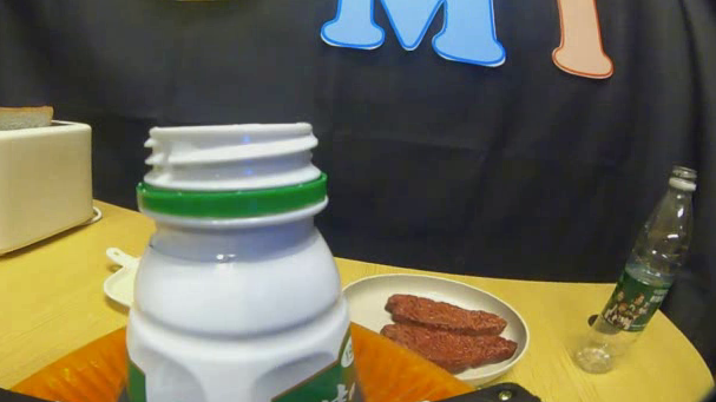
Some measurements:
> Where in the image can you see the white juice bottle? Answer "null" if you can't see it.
column 238, row 364
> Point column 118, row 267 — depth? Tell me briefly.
Point column 118, row 267 sits 35.5 centimetres from the camera.
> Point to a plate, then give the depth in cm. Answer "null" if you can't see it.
column 503, row 311, 34.8 centimetres
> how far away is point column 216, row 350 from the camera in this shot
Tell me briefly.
The camera depth at point column 216, row 350 is 7.0 centimetres.
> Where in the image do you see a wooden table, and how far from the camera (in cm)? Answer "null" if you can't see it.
column 14, row 292, 25.2 centimetres
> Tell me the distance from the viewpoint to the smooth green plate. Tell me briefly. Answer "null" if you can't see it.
null
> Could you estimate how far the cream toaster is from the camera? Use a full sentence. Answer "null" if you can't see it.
Seen from the camera, the cream toaster lies at a depth of 29.5 centimetres.
